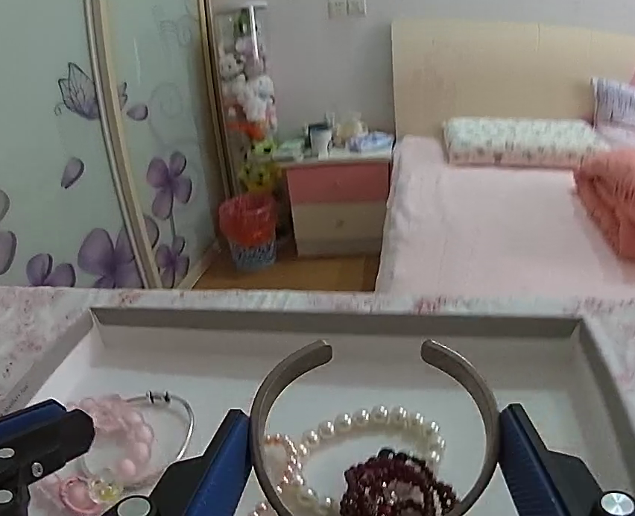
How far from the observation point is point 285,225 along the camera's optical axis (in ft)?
7.114

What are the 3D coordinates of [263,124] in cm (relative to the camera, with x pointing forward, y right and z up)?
(206.3, -25.8, 61.4)

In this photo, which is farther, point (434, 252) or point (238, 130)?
point (238, 130)

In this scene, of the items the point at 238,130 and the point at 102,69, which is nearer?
the point at 102,69

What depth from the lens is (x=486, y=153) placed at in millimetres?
1592

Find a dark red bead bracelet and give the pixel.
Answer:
(378,485)

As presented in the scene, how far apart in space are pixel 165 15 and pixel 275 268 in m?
1.245

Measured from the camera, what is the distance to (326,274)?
77.27 inches

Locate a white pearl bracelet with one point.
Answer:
(378, 418)

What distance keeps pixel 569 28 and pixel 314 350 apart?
219.0 cm

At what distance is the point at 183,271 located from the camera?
6.413ft

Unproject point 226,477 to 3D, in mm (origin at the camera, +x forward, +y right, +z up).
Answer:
(97, -22, -50)

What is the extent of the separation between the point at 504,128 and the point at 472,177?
1.403 ft

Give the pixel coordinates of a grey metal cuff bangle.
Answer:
(482,403)

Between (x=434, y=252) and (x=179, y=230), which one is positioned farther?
(x=179, y=230)

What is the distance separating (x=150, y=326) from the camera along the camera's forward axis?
0.297 metres

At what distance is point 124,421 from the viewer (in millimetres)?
230

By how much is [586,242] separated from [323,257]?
125.0 centimetres

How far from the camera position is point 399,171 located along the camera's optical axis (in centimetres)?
167.4

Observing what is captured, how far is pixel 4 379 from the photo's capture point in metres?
0.294
